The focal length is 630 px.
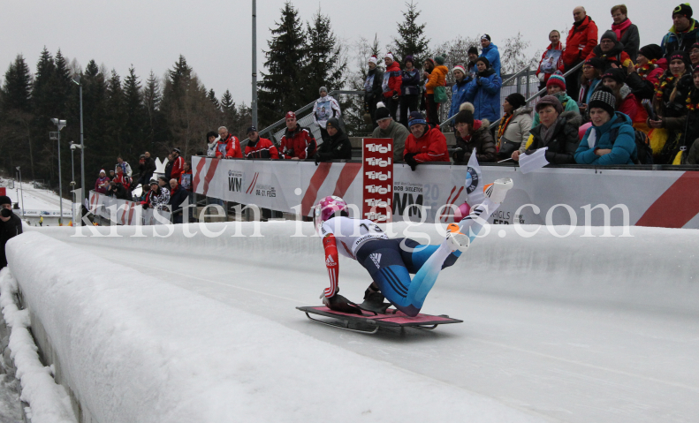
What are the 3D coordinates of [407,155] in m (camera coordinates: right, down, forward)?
(0.69, -0.66, 7.50)

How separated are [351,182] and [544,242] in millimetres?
3706

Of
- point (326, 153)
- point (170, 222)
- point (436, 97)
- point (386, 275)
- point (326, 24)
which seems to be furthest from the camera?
point (326, 24)

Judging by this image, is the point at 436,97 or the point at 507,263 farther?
the point at 436,97

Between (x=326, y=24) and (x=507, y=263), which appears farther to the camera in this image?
(x=326, y=24)

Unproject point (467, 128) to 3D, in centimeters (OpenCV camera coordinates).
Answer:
(135, -94, 719)

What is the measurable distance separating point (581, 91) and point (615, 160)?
2.28 meters

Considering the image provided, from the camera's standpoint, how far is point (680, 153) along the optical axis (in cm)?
572

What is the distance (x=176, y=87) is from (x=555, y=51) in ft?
196

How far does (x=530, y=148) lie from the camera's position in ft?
21.4

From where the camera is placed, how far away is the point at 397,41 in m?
21.9

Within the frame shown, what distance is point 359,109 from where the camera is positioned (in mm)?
19317

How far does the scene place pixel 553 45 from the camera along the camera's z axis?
8.95 metres

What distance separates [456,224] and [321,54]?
21.8m

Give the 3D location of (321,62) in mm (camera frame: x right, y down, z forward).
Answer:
(-1079, -5728, 24382)

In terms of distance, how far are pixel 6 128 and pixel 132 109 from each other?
1784 centimetres

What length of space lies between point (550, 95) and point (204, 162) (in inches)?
301

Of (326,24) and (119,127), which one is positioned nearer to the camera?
(326,24)

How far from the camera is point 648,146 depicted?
19.2ft

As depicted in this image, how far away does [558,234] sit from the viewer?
482cm

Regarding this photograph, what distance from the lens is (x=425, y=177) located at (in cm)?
722

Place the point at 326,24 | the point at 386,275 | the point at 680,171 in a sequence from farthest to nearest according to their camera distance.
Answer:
the point at 326,24
the point at 680,171
the point at 386,275

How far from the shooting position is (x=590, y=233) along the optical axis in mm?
4622
